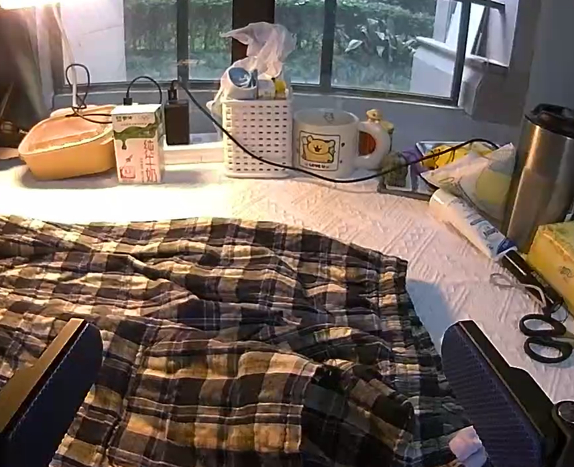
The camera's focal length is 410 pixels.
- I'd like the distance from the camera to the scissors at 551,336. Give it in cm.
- Somewhere near 30.4 centimeters.
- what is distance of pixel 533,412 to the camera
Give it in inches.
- Looks like 2.6 inches.
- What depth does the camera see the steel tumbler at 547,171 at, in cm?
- 36.9 centimeters, roughly.
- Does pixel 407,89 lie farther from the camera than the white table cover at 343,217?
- yes
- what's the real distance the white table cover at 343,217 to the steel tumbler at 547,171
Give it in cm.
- Around 24.7 centimeters, point to point.
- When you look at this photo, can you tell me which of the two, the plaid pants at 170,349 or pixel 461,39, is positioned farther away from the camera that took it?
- Pixel 461,39 is the farther one.
